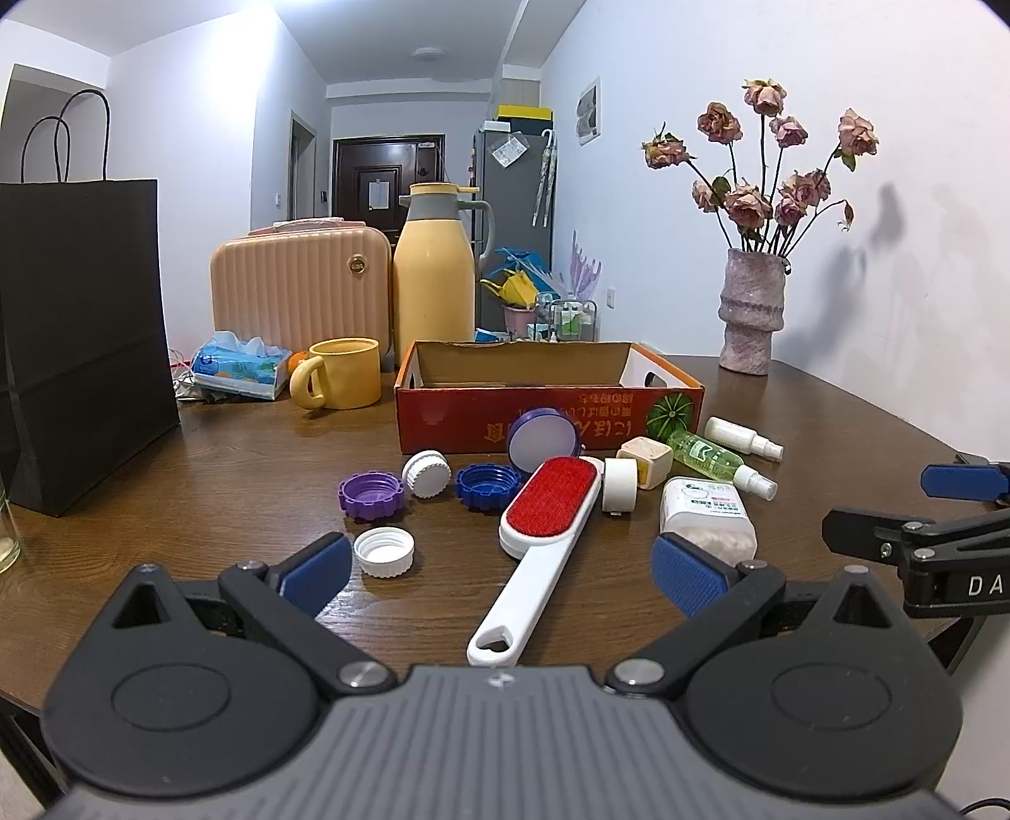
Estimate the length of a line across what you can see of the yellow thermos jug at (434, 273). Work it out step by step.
Real size ≈ 14.0 cm
Edge pixels: (393, 273), (478, 273)
Size in pixels = 478 − 393 = 85 px
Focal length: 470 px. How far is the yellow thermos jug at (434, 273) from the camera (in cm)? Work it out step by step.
Distance = focal length × real size / size in pixels = 470 × 14.0 / 85 = 77.4 cm
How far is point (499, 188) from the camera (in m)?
3.020
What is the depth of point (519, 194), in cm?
305.3
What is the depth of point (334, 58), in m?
3.044
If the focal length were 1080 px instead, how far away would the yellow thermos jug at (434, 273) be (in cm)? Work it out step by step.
Distance = focal length × real size / size in pixels = 1080 × 14.0 / 85 = 177.9 cm
